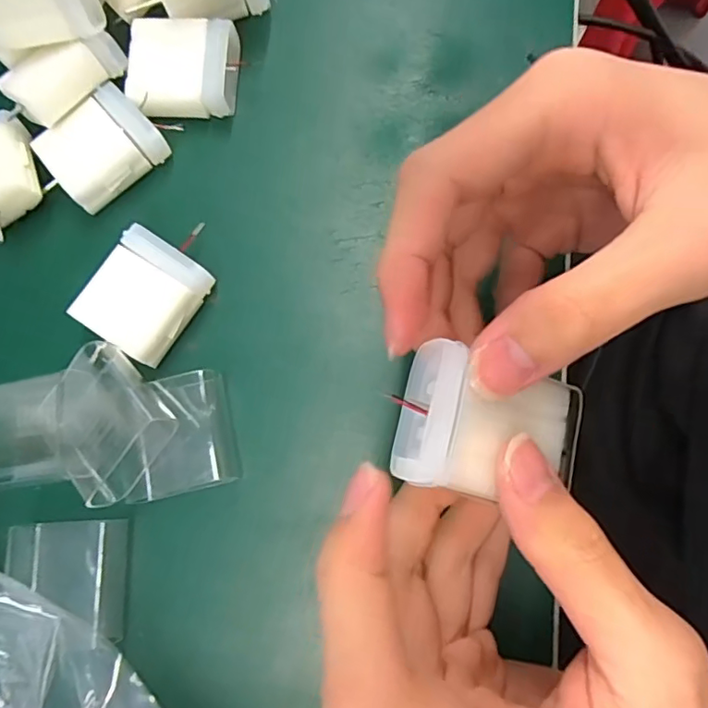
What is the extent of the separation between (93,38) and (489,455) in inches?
9.42

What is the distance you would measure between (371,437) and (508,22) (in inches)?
8.12

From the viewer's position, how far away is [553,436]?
0.166m

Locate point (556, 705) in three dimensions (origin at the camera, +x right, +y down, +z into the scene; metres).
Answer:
(0.051, 0.088, 0.138)

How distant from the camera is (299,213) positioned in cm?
24.7

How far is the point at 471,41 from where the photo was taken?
0.263m

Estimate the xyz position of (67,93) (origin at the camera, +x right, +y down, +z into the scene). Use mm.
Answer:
(-129, -117, 250)

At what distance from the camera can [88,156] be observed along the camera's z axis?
0.807 ft

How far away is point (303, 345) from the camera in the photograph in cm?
23.5

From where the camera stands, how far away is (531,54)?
0.259 metres

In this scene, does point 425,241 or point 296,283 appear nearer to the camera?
point 425,241

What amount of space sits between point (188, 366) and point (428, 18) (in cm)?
19.9

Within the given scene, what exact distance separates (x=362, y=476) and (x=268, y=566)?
10.6cm

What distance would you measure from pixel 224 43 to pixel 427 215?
0.562ft

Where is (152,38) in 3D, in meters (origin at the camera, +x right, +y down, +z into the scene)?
(-0.092, -0.144, 0.254)

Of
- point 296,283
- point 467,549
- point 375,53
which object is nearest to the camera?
point 467,549

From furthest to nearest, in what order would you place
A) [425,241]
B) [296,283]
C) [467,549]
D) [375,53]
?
[375,53] → [296,283] → [467,549] → [425,241]

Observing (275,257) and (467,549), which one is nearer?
(467,549)

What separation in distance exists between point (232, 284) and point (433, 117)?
0.119 meters

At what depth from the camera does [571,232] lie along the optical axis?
0.662 feet

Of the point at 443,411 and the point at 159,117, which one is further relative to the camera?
the point at 159,117

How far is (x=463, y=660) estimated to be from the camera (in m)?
0.157

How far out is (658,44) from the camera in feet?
0.994
